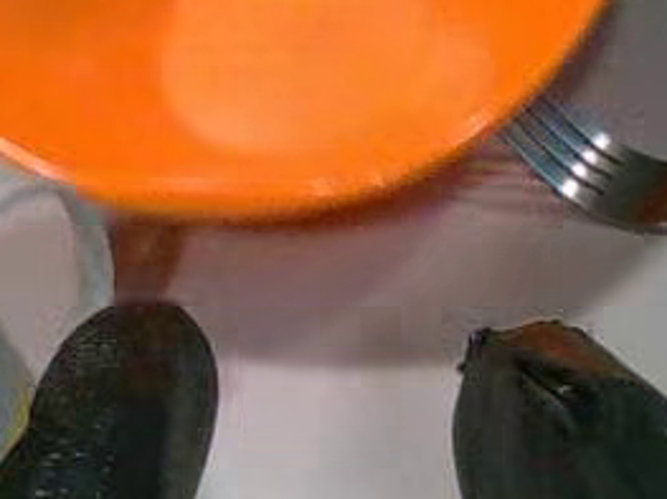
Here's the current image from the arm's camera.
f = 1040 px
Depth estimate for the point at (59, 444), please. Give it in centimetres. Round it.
7 centimetres
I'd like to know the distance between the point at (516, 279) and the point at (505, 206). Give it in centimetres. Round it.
3 centimetres
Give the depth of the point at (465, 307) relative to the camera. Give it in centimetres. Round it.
26 centimetres
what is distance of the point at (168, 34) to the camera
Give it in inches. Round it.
14 inches
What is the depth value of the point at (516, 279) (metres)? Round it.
0.26 metres
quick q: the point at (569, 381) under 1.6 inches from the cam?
no
